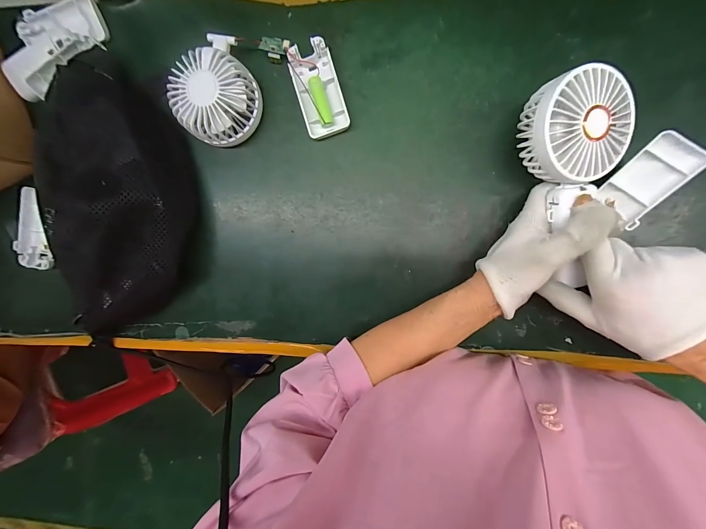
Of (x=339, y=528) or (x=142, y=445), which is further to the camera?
(x=142, y=445)

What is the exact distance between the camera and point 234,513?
0.646 ft

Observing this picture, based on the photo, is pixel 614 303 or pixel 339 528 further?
pixel 614 303

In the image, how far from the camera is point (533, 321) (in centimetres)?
33.0

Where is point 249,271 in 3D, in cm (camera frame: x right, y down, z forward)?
(-12.2, 0.8, 36.1)

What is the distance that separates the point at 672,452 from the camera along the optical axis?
0.639 feet

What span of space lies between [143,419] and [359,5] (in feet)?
4.449

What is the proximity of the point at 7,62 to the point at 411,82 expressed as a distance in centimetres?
45.2

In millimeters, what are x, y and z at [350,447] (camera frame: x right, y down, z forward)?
(-1, 132, 222)

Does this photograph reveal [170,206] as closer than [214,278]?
Yes

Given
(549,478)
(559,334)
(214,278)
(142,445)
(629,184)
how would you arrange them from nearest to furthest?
(549,478) → (629,184) → (559,334) → (214,278) → (142,445)

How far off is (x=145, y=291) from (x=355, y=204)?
0.827 feet

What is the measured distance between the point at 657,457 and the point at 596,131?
0.233 metres

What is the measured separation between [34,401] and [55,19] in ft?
2.420

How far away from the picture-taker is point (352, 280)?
1.148 ft

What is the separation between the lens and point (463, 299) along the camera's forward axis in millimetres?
279

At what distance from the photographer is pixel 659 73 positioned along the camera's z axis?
0.298 m

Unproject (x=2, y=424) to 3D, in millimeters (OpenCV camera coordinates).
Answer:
(-671, 307, 588)

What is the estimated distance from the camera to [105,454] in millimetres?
1054

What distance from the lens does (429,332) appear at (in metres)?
0.286

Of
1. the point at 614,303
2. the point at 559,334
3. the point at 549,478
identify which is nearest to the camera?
the point at 549,478

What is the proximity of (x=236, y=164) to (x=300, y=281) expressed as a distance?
151 millimetres

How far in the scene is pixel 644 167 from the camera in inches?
10.86
